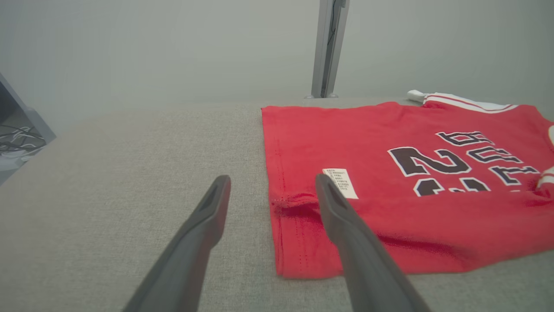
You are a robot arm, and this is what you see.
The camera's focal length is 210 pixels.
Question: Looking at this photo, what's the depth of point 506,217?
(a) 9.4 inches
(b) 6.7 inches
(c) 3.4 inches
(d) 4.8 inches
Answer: (b) 6.7 inches

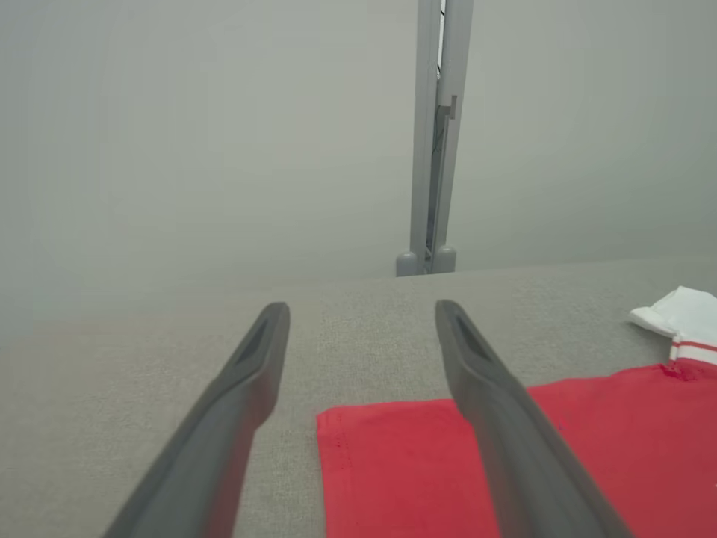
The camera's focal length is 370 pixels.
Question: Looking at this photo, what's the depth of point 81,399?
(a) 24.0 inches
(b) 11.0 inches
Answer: (b) 11.0 inches

